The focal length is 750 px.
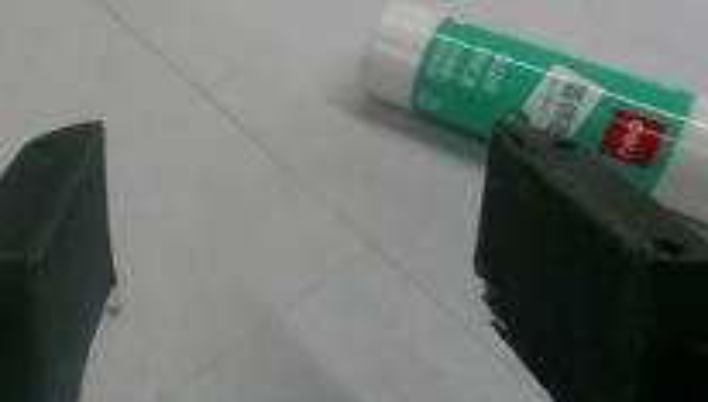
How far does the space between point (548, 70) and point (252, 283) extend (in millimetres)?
82

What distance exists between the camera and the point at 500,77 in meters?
0.18

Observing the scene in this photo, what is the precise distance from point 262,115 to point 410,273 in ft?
0.19

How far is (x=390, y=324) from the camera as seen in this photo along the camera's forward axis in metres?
0.16

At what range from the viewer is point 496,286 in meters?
0.10

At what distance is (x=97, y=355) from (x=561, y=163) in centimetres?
10.3

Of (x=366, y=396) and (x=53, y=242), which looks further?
(x=366, y=396)

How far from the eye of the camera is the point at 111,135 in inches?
7.40

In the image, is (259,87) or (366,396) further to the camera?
(259,87)

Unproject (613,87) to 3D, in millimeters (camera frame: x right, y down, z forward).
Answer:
(56, -25, 173)

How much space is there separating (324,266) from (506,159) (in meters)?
0.08

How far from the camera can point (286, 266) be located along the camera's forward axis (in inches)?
6.59

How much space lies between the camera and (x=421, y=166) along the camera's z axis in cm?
18.9

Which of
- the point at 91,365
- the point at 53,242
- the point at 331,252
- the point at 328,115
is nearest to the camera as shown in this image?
the point at 53,242

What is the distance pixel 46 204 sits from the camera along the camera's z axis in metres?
0.08

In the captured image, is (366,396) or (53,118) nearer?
(366,396)

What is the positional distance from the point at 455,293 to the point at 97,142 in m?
0.09

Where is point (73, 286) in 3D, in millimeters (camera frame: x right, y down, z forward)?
(-31, 10, 79)

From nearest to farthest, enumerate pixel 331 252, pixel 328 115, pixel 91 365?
pixel 91 365, pixel 331 252, pixel 328 115

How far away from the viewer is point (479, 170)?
189 millimetres

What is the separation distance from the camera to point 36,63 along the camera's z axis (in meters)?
0.20

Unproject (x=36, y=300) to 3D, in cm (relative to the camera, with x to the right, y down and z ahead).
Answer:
(-3.0, 1.0, 6.8)

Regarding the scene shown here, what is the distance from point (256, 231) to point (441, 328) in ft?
0.15
